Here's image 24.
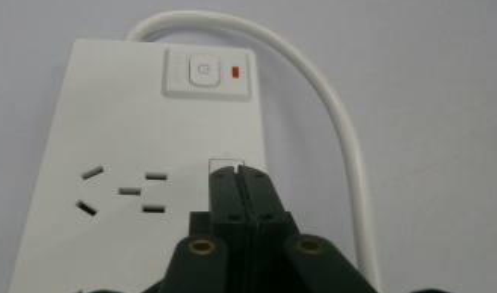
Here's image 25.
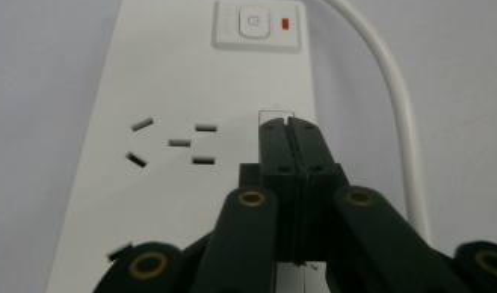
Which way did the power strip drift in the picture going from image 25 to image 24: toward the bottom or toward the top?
Toward the bottom

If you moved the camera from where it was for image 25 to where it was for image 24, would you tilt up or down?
Up

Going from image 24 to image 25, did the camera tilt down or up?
Down

